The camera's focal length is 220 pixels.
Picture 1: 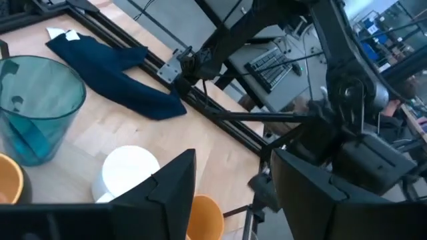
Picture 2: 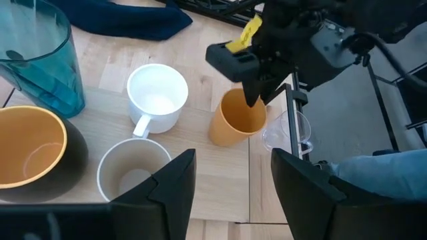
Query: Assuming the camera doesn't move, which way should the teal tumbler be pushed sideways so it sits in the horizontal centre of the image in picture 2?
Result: right
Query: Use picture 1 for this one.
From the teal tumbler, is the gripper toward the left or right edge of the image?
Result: right
